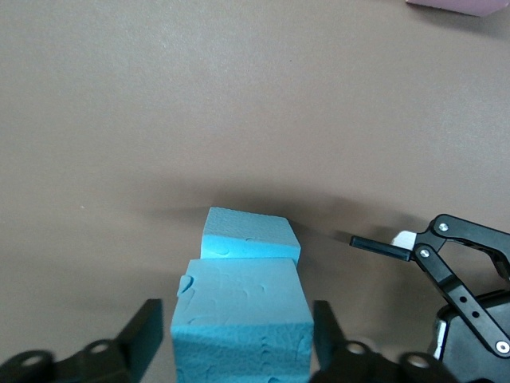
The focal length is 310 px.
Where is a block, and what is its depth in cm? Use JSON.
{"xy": [241, 329], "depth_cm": 12.2}
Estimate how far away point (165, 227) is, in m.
0.234
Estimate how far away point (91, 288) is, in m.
0.241
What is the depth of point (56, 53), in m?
0.199
